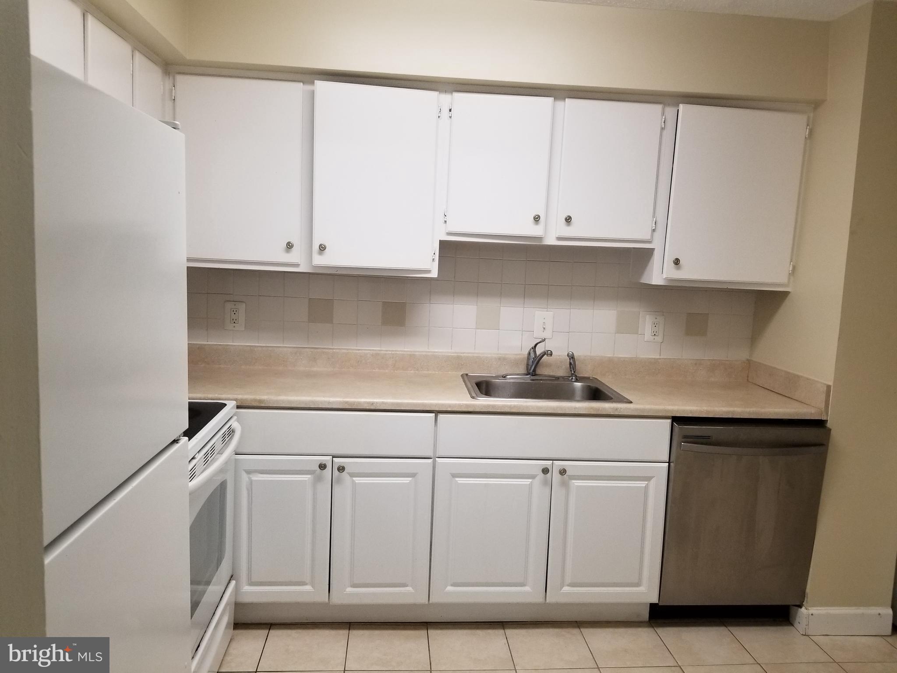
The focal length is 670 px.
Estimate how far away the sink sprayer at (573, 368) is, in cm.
302.6
